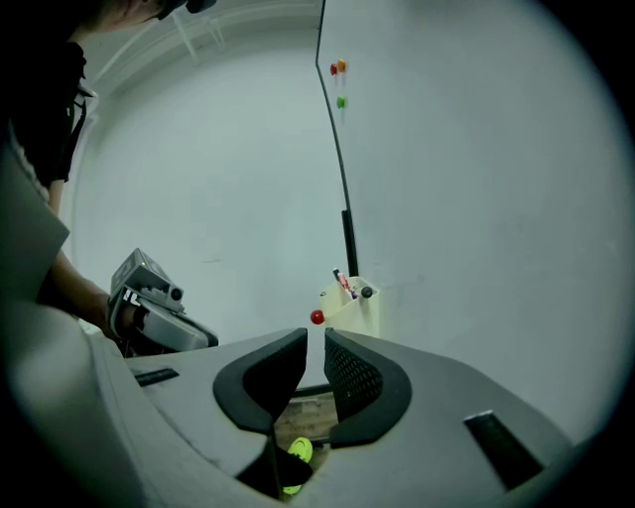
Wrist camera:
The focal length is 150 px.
front-most of the surface at 456,255, the surface at 197,209:
The surface at 456,255
the surface at 276,323 depth (from camera):
79 centimeters
sensor-to-surface at 369,320 distance:
24 centimeters
true distance the surface at 456,255 to the surface at 302,269:
72 centimeters
the surface at 230,224 z-depth:
73 centimeters
camera-to-surface at 293,139 distance:
74 centimeters
the surface at 302,269 depth (from camera):
79 centimeters
line length the surface at 197,209 to the surface at 293,139:
69 centimeters
